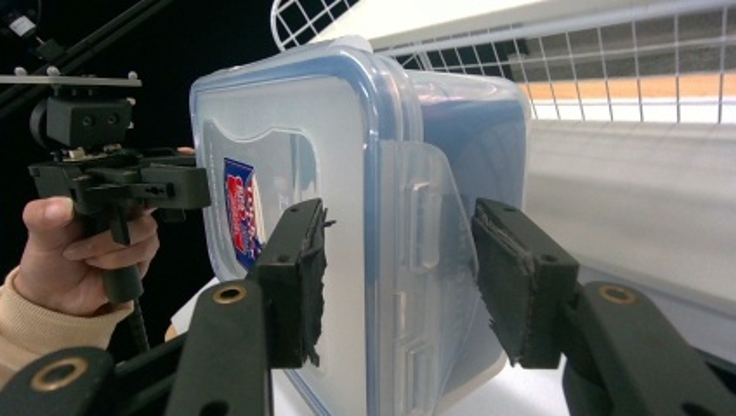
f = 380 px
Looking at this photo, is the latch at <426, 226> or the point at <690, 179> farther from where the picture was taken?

The farther one is the point at <690, 179>.

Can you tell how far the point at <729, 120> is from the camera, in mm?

Somewhere near 294 millimetres.

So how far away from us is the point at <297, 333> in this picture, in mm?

I'd say 70 millimetres.

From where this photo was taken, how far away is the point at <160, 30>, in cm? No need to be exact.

98 centimetres.

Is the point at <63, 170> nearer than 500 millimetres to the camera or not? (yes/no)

Yes.

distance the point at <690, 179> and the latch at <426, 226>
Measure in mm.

roughly 297 millimetres

